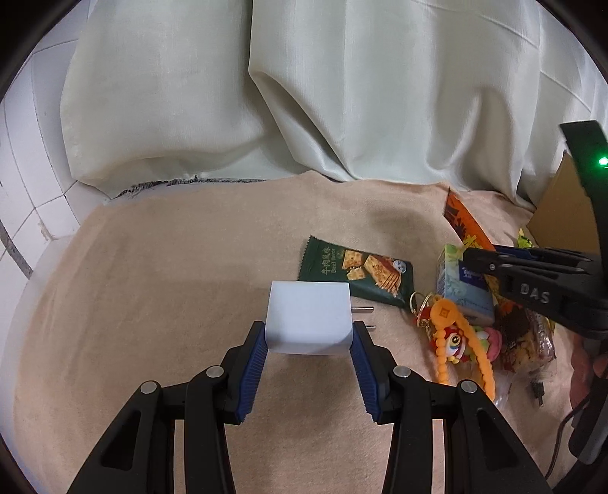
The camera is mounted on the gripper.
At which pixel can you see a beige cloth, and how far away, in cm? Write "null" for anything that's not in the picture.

(171, 288), 17.6cm

